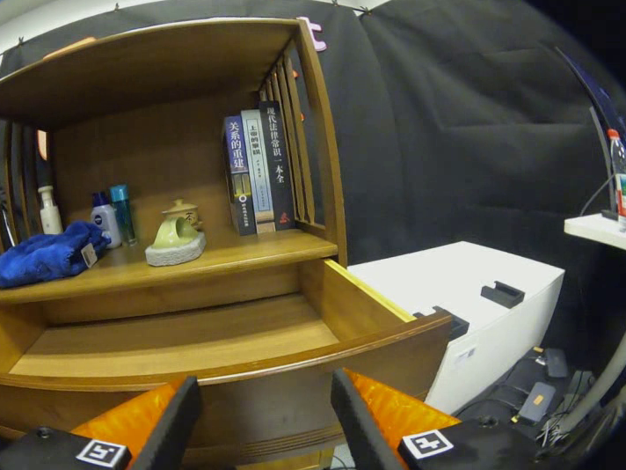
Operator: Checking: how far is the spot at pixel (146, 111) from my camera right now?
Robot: Around 57.3 cm
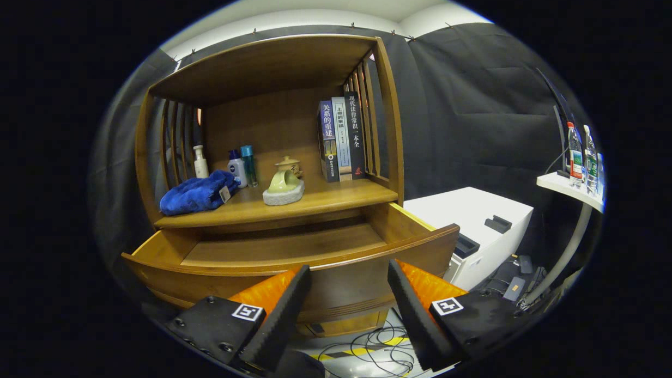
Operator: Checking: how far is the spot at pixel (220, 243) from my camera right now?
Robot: Around 39.5 cm
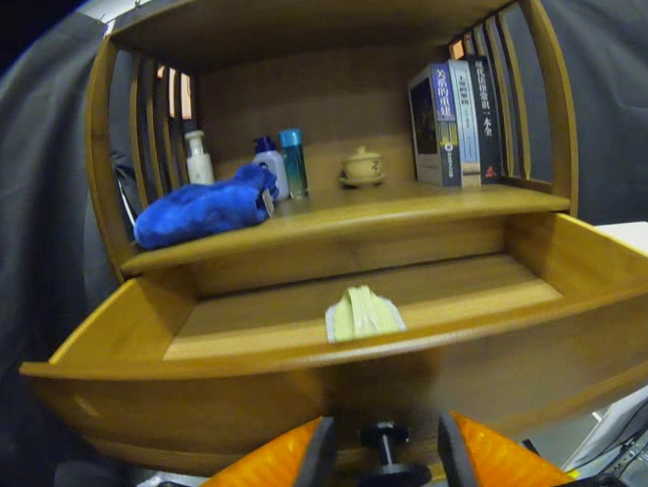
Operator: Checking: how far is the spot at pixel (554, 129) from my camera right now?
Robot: Around 30.2 cm
